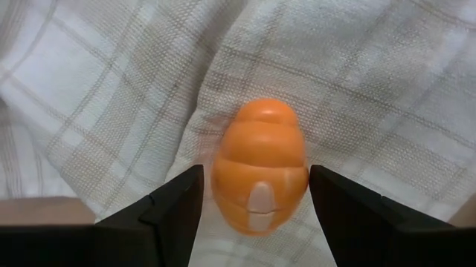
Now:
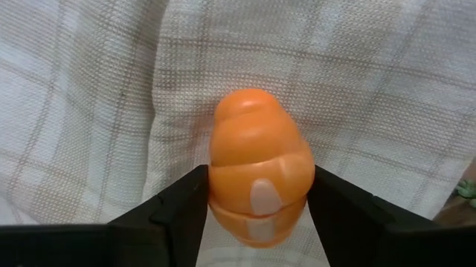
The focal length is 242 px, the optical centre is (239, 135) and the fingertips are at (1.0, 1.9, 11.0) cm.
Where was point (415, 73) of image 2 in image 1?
[426, 123]
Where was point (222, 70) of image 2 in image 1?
[265, 84]
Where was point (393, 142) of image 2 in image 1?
[394, 177]
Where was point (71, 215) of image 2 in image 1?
[96, 181]
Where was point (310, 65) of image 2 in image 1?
[340, 97]
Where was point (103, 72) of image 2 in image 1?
[164, 63]
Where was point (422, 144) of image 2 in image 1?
[419, 185]
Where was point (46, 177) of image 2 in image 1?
[84, 142]
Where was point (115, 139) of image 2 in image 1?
[157, 122]
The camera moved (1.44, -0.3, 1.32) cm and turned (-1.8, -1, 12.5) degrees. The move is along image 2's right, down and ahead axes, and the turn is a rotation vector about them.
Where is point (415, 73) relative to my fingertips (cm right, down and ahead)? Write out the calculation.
In image 1: (426, 123)
Lens distortion: small
With the camera's turn undone = (426, 123) rotated by (1.8, 1, -12.5) degrees = (426, 74)
Disparity in x = 426 − 415 = 11 px
Pixels from centre = 426 − 239 = 187 px
Depth = (focal length × move right − pixels from centre × move ahead) ÷ disparity = (242 × 1.44 − 187 × 1.32) ÷ 11 = (348.48 − 246.84) ÷ 11 = 101.64 ÷ 11 = 9.2 cm
Right of the camera = (x − centre x) × depth ÷ focal length = (415 − 239) × 9.2 ÷ 242 = 6.7 cm
Down from the camera = (y − centre y) × depth ÷ focal length = (73 − 135) × 9.2 ÷ 242 = -2.4 cm
From the fingertips = (right, down, depth) − fingertips = (6.7, -2.4, 9.2) − (1.0, 1.9, 11.0) = (5.7, -4.3, -1.8) cm
Would the fingertips close on that exact spot? no
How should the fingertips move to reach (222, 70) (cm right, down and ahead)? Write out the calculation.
In image 1: (265, 84)
Lens distortion: small
With the camera's turn undone = (265, 84) rotated by (1.8, 1, -12.5) degrees = (257, 71)
Disparity in x = 257 − 222 = 35 px
Pixels from centre = 257 − 239 = 18 px
Depth = (focal length × move right − pixels from centre × move ahead) ÷ disparity = (242 × 1.44 − 18 × 1.32) ÷ 35 = (348.48 − 23.76) ÷ 35 = 324.72 ÷ 35 = 9.3 cm
Right of the camera = (x − centre x) × depth ÷ focal length = (222 − 239) × 9.3 ÷ 242 = -0.7 cm
Down from the camera = (y − centre y) × depth ÷ focal length = (70 − 135) × 9.3 ÷ 242 = -2.5 cm
From the fingertips = (right, down, depth) − fingertips = (-0.7, -2.5, 9.3) − (1.0, 1.9, 11.0) = (-1.7, -4.4, -1.7) cm
Would the fingertips close on that exact spot? no
